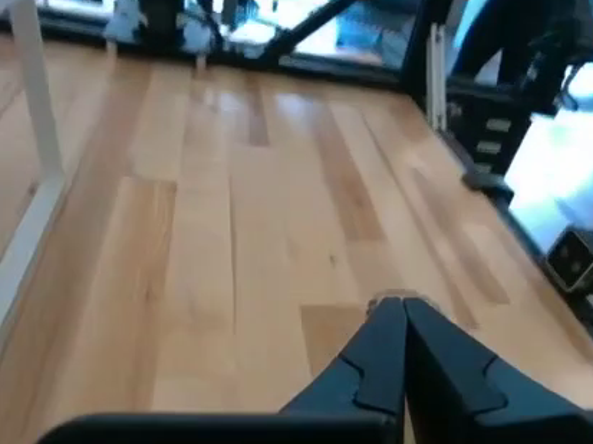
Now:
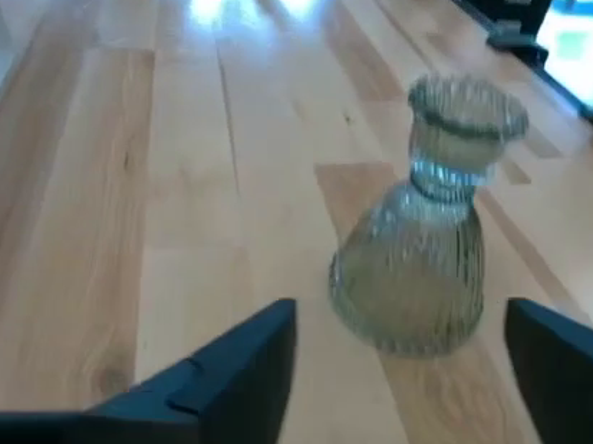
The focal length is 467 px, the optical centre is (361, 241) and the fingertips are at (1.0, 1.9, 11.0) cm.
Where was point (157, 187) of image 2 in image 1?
[170, 323]
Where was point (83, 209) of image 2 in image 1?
[110, 342]
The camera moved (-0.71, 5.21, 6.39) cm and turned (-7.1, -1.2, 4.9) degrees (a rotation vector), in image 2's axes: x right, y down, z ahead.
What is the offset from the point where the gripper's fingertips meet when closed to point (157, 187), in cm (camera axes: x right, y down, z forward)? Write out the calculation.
In image 1: (170, 323)
Lens distortion: small
With the camera's turn undone = (170, 323) rotated by (7.1, 1.2, -4.9) degrees = (189, 279)
Disparity in y = 279 - 187 = 92 px
Pixels from centre = 279 - 241 = 38 px
Depth = (focal length * move down - pixels from centre * move ahead) / disparity = (467 * 5.21 - 38 * 6.39) / 92 = (2433.07 - 242.82) / 92 = 2190.25 / 92 = 23.8 cm
Right of the camera = (x - centre x) * depth / focal length = (157 - 361) * 23.8 / 467 = -10.4 cm
Down from the camera = (y - centre y) * depth / focal length = (187 - 241) * 23.8 / 467 = -2.8 cm
From the fingertips = (right, down, depth) - fingertips = (-10.4, -2.8, 23.8) - (1.0, 1.9, 11.0) = (-11.4, -4.7, 12.8) cm
Would the fingertips close on that exact spot? no
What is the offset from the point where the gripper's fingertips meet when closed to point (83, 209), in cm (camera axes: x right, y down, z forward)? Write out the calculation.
In image 1: (110, 342)
Lens distortion: small
With the camera's turn undone = (110, 342) rotated by (7.1, 1.2, -4.9) degrees = (134, 302)
Disparity in y = 302 - 209 = 93 px
Pixels from centre = 302 - 241 = 61 px
Depth = (focal length * move down - pixels from centre * move ahead) / disparity = (467 * 5.21 - 61 * 6.39) / 93 = (2433.07 - 389.79) / 93 = 2043.28 / 93 = 22.0 cm
Right of the camera: about -13.3 cm
Down from the camera: about -1.5 cm
From the fingertips = (right, down, depth) - fingertips = (-13.3, -1.5, 22.0) - (1.0, 1.9, 11.0) = (-14.3, -3.4, 11.0) cm
Would the fingertips close on that exact spot? no
